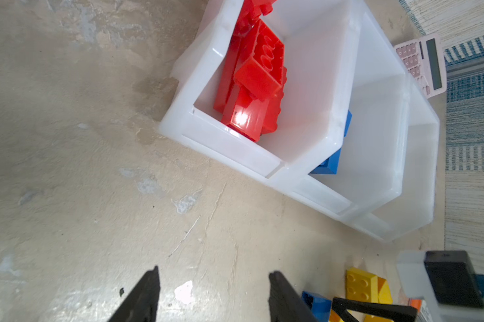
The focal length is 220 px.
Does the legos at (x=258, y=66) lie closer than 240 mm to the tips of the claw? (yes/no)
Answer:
yes
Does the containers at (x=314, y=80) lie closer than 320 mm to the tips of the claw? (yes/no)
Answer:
yes
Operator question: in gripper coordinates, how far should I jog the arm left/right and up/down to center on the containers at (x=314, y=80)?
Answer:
right 94 mm, up 57 mm
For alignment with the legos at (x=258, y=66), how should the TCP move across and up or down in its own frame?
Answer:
right 32 mm, up 72 mm
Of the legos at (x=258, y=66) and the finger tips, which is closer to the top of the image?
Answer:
the legos at (x=258, y=66)
